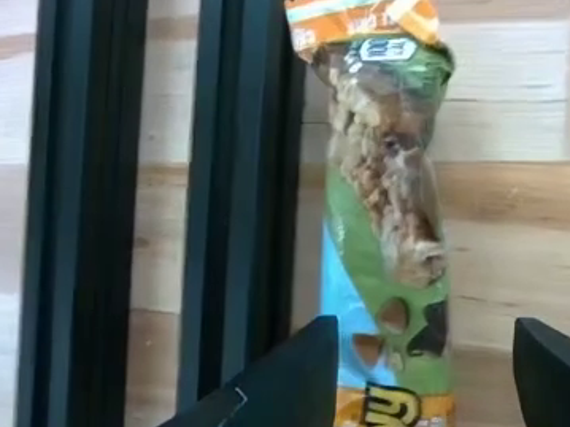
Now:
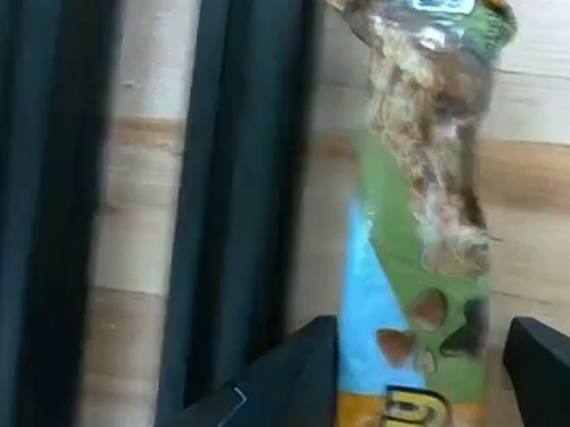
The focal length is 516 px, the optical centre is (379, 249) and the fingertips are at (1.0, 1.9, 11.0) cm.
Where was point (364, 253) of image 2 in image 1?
[336, 268]
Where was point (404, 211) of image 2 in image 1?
[365, 231]
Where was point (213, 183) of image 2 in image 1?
[215, 216]
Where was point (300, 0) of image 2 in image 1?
[281, 54]
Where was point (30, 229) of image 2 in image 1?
[75, 262]
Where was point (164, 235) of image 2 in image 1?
[180, 262]
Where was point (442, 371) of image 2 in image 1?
[410, 369]
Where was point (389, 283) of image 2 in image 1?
[359, 293]
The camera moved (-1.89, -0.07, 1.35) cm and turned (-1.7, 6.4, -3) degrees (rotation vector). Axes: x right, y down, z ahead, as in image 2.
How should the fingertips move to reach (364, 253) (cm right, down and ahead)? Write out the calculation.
In image 1: (336, 268)
Lens distortion: small
Corrected for the turn = (336, 268) rotated by (1.7, -6.4, 3) degrees = (277, 249)
Parallax in x = 277 - 364 = -87 px
Pixels from centre = 277 - 379 = -102 px
Depth = (focal length * move right - pixels from centre * move ahead) / parallax = (516 * (-1.89) - (-102) * 1.35) / (-87) = (-975.24 - (-137.7)) / (-87) = -837.54 / (-87) = 9.6 cm
Right of the camera = (x - centre x) * depth / focal length = (364 - 379) * 9.6 / 516 = -0.3 cm
Down from the camera = (y - centre y) * depth / focal length = (253 - 249) * 9.6 / 516 = 0.1 cm
From the fingertips = (right, down, depth) - fingertips = (-0.3, 0.1, 9.6) - (1.0, 1.9, 11.0) = (-1.3, -1.8, -1.4) cm
Between the fingers? no
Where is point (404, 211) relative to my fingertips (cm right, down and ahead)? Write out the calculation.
In image 1: (365, 231)
Lens distortion: small
Corrected for the turn = (365, 231) rotated by (1.7, -6.4, 3) degrees = (308, 213)
Parallax in x = 308 - 404 = -96 px
Pixels from centre = 308 - 379 = -71 px
Depth = (focal length * move right - pixels from centre * move ahead) / parallax = (516 * (-1.89) - (-71) * 1.35) / (-96) = (-975.24 - (-95.85)) / (-96) = -879.39 / (-96) = 9.2 cm
Right of the camera = (x - centre x) * depth / focal length = (404 - 379) * 9.2 / 516 = 0.4 cm
Down from the camera = (y - centre y) * depth / focal length = (211 - 249) * 9.2 / 516 = -0.7 cm
From the fingertips = (right, down, depth) - fingertips = (0.4, -0.7, 9.2) - (1.0, 1.9, 11.0) = (-0.6, -2.6, -1.8) cm
Between the fingers? no
